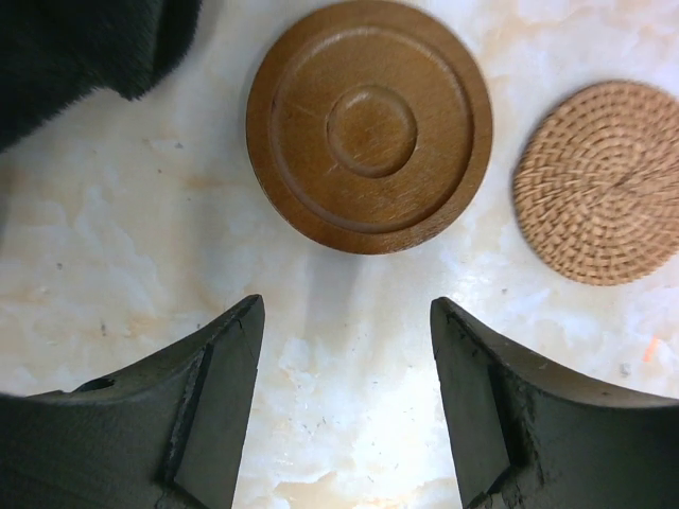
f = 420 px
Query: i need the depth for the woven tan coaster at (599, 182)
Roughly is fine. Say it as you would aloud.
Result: twenty centimetres
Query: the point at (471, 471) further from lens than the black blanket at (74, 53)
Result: no
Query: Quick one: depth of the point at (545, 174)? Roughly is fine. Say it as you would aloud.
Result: twenty centimetres
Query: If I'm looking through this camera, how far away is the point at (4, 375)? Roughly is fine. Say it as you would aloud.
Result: nineteen centimetres
